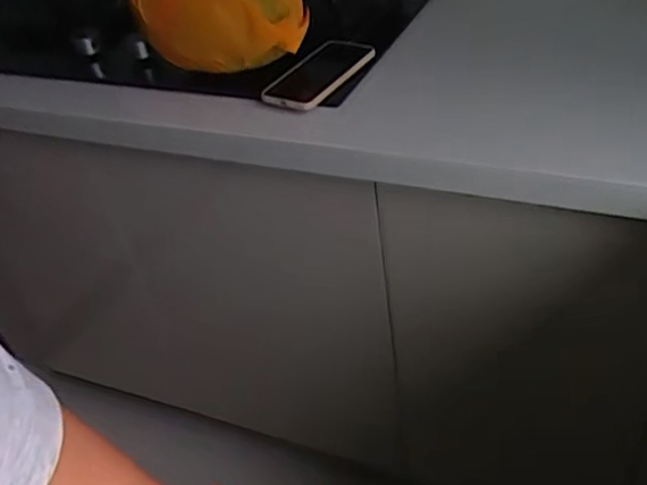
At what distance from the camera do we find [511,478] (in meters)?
1.05

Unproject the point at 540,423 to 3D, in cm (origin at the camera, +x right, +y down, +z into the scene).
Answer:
(30.9, 25.7, 95.7)

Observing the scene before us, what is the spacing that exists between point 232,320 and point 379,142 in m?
0.52

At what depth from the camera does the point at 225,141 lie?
0.80 meters

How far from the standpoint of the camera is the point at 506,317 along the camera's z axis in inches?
34.36

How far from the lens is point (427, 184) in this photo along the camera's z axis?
28.60 inches

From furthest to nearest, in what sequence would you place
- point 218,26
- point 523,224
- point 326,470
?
point 326,470 → point 218,26 → point 523,224

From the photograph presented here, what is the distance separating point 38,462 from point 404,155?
517 mm

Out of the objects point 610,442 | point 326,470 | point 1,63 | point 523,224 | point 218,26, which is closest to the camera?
point 523,224

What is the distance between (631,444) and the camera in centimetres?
90.8

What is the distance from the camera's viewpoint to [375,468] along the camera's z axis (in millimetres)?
1179

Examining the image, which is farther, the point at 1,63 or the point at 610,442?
the point at 1,63

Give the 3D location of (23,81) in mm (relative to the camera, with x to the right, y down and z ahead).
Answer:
(-424, -228, 994)

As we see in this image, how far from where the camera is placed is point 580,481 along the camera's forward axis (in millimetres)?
991

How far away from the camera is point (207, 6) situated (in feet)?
2.62

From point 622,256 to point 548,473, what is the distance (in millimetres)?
453

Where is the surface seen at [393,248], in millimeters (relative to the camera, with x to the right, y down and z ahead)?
(88, 7, 860)

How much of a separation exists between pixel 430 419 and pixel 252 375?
319 millimetres

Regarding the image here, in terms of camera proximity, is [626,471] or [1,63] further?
[1,63]

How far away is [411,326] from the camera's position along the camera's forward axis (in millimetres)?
961

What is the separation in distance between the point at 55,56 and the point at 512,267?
71.5 cm

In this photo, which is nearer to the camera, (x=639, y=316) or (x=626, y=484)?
(x=639, y=316)

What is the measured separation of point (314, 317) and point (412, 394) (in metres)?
0.19
